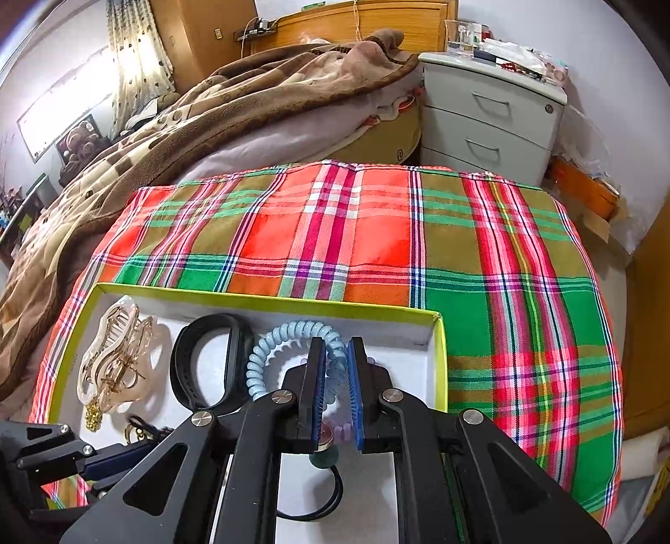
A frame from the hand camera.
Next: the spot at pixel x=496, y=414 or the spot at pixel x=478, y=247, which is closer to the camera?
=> Depth-wise, of the spot at pixel x=496, y=414 and the spot at pixel x=478, y=247, the nearer is the spot at pixel x=496, y=414.
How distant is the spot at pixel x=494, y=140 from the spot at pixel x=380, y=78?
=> The distance of the spot at pixel x=380, y=78 from the spot at pixel x=494, y=140 is about 13.4in.
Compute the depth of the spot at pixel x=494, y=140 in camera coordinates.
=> The range from the camera to the spot at pixel x=494, y=140 is 21.2in.
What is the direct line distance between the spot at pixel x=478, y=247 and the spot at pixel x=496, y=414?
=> The Euclidean distance from the spot at pixel x=478, y=247 to the spot at pixel x=496, y=414 measures 4.6in.
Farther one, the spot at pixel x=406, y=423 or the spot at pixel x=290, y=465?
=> Of the spot at pixel x=406, y=423 and the spot at pixel x=290, y=465, the one farther from the camera is the spot at pixel x=290, y=465.
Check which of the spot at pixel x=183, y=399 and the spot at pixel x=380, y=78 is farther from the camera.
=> Between the spot at pixel x=183, y=399 and the spot at pixel x=380, y=78, the object deeper in the scene is the spot at pixel x=380, y=78.
